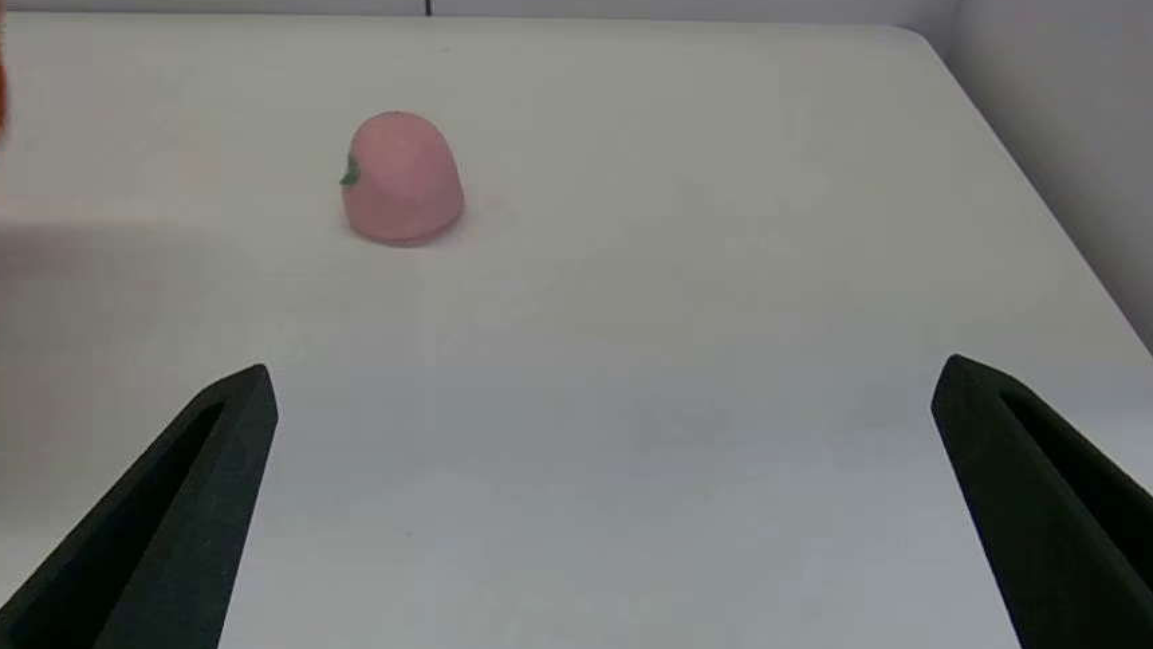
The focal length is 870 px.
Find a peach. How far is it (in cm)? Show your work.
Location: (401, 179)
Endpoints: (382, 112), (414, 246)
Apparent span = √((414 - 382)² + (246 - 112)²) = 138 px
Physical span ≈ 6.9 cm
Distance from the camera = focal length · physical span / apparent span = 870 · 6.9 / 138 = 43.5 cm
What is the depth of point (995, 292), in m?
0.429
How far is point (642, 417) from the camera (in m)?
0.364
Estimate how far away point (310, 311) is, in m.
0.415
